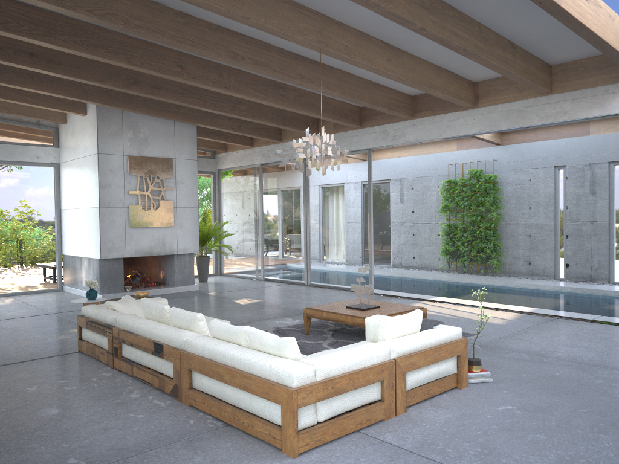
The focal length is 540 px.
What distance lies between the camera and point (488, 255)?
12678 millimetres

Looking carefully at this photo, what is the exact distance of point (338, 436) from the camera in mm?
3526

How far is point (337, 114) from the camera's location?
31.5ft

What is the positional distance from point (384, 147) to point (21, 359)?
21.9 ft

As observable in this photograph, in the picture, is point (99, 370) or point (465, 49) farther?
point (465, 49)

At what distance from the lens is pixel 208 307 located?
886cm

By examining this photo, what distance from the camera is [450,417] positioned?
3899 millimetres

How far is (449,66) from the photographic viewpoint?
7.60 m

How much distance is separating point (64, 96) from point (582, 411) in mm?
8447

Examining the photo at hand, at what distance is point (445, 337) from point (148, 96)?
6.27 metres

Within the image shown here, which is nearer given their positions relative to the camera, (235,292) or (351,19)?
(351,19)

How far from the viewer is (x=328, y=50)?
616 cm

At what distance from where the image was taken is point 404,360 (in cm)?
399

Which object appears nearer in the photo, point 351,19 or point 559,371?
point 559,371

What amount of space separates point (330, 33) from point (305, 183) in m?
5.45

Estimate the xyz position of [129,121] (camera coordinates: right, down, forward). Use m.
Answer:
(-3.38, -2.07, 10.07)

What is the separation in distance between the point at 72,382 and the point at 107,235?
17.4 feet

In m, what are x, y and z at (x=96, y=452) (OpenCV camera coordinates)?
(-1.35, 1.40, 3.40)

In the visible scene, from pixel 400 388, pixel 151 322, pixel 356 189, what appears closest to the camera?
pixel 400 388

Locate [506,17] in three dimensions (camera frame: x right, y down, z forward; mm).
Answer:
(2195, -2390, 5963)

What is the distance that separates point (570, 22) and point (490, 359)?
339 cm

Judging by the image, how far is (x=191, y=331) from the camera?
15.0 ft

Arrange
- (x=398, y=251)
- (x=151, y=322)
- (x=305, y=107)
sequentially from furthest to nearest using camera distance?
(x=398, y=251)
(x=305, y=107)
(x=151, y=322)
